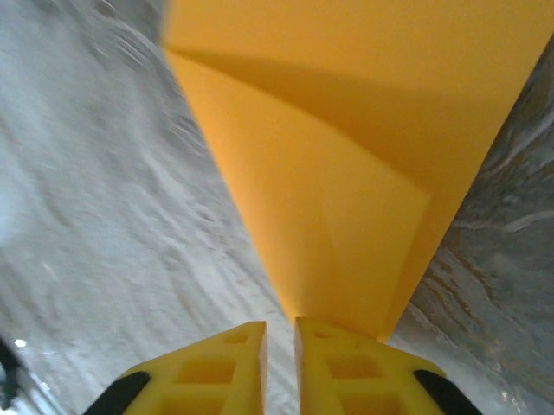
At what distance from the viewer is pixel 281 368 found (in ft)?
0.403

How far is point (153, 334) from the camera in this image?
159mm

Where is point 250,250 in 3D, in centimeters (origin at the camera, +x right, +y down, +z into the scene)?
(-0.9, 1.4, 11.6)

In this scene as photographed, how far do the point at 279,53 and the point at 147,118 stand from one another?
60mm

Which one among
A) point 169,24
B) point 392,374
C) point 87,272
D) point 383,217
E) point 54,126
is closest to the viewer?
point 392,374

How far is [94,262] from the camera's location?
170 mm

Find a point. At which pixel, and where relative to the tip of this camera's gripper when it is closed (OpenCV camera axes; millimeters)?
(346, 156), offset (16, -49, -7)

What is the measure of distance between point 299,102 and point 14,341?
12.07 inches

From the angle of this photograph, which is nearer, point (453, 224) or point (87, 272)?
point (453, 224)

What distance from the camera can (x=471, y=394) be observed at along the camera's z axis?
0.294 feet

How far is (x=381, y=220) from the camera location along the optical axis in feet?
0.278

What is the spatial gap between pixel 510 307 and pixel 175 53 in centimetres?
11.9

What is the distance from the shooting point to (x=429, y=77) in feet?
0.239

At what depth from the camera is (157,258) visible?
143mm

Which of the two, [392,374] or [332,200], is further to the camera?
[332,200]

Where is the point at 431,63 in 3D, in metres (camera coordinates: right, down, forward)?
(0.033, -0.031, 0.072)

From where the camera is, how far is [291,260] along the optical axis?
0.328 ft

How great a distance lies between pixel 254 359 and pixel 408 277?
0.044 meters
